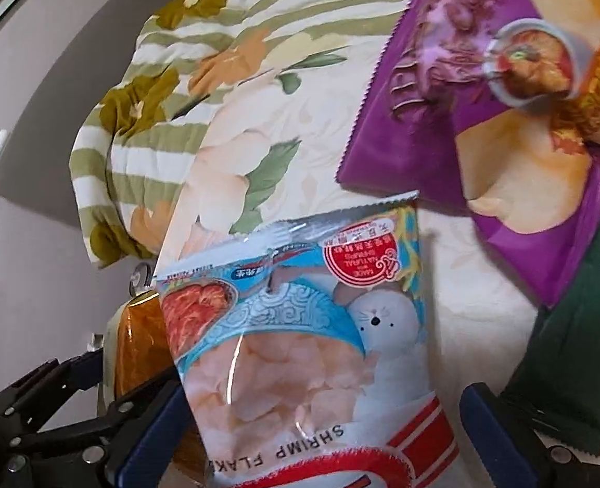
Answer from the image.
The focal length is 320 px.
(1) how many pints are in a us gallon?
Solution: there are 8 pints in a us gallon.
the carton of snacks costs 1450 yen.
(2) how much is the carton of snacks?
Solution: the carton of snacks is 1450 yen.
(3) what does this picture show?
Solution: a black gripper is reaching around a snack bag on a surface covered with flowery, striped fabric, with more packets lying nearby.
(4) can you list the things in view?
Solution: there's a bag of shrimp flakes, purple snack packaging, a dark green packet, a shiny gold-brown packet, a floral and striped cloth, and black gripper jaws.
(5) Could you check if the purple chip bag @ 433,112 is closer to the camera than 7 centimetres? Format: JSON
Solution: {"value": false}
